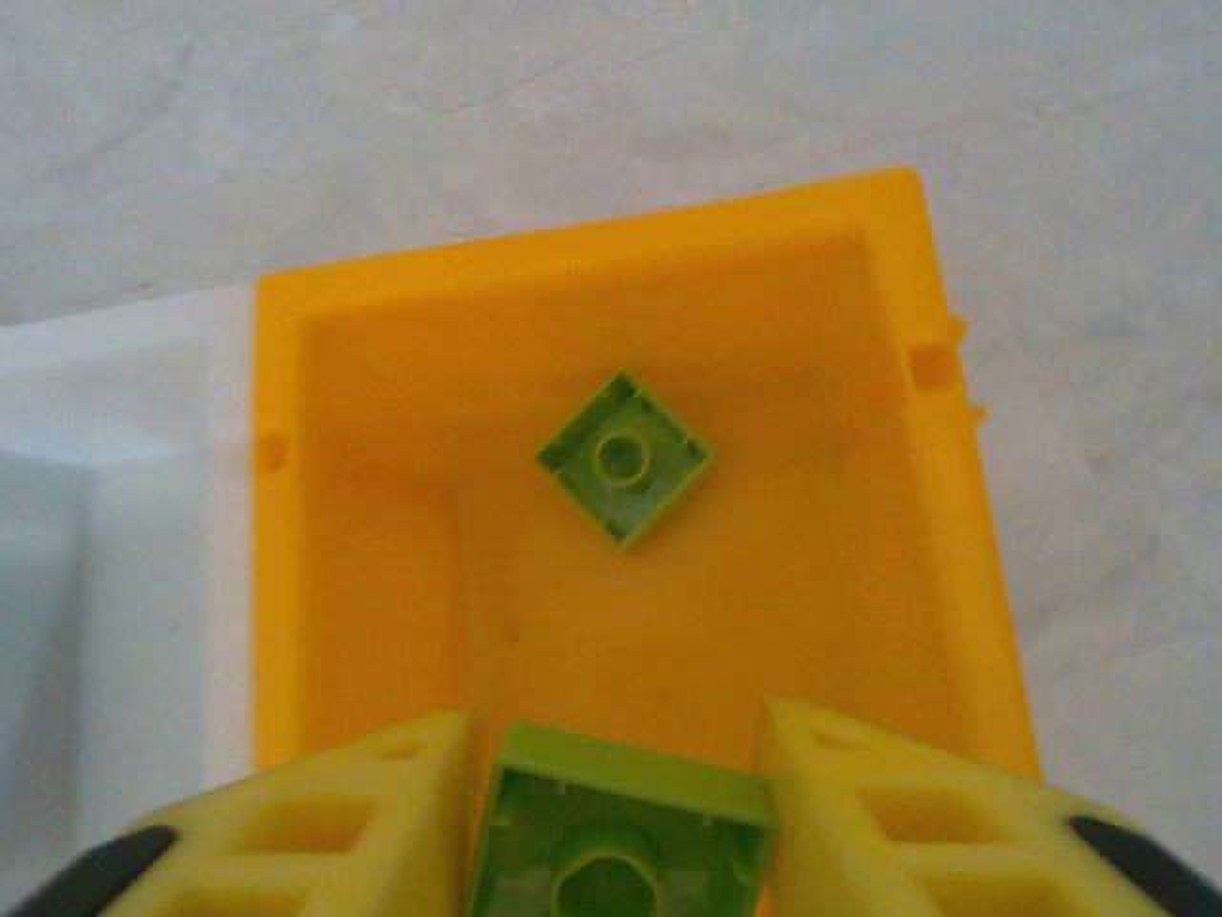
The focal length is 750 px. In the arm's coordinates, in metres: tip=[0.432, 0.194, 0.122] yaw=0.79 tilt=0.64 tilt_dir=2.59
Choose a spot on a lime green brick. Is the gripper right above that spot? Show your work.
Lime green brick: at (621, 841)
Spot straight below the gripper: (614, 744)
Gap right in the image: about 0.003 m
Gap up in the image: about -0.008 m
Image right, in the arm's axes = (cos(yaw), sin(yaw)) = (cos(0.79), sin(0.79)) = (0.704, 0.710)
Image up, in the arm's axes = (-sin(yaw), cos(yaw)) = (-0.710, 0.704)
Move = gap right * image right + gap up * image up = 0.003 * (0.704, 0.710) + (-0.008) * (-0.710, 0.704) = (0.008, -0.004) m
Goal = tip + move = (0.432, 0.194) + (0.008, -0.004) = (0.440, 0.190) m
Length of the move = sqrt(0.008^2 + (-0.004)^2) = 0.009 m
Lined up (within 0.02 m)? 0.009 < 0.02, so yes
